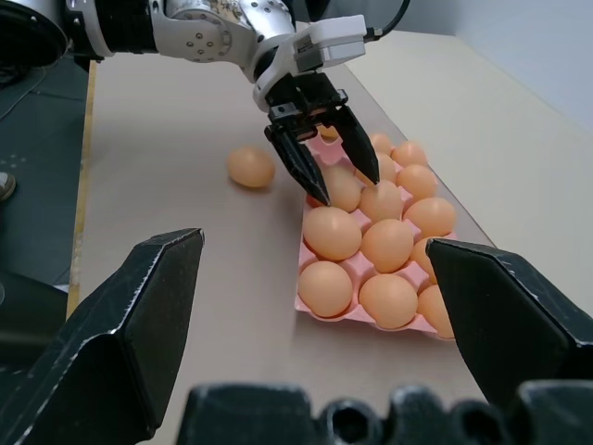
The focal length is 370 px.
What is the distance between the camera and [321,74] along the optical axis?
0.308m

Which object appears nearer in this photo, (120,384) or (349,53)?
(120,384)

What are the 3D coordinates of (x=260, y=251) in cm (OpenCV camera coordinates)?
(-2.7, 2.7, 31.4)

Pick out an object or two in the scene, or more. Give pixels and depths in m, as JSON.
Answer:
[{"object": "loose egg", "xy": [249, 166], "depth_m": 0.343}]

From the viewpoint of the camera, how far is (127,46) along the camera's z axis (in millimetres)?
303

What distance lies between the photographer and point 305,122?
311 mm

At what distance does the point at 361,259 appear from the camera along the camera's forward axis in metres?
0.282

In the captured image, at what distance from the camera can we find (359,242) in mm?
282

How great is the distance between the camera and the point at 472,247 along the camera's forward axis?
8.3cm

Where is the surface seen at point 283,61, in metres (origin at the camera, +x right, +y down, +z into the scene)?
(-0.007, -0.121, 0.278)

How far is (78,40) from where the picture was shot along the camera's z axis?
29.0 cm

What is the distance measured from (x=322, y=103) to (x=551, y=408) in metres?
0.277

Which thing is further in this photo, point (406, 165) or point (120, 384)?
point (406, 165)

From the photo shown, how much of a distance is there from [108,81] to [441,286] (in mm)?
493

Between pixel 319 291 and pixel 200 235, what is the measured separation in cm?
16.3

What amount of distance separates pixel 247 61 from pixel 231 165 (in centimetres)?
9.4

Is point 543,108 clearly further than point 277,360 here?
Yes

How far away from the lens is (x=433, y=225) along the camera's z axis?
32.1 centimetres
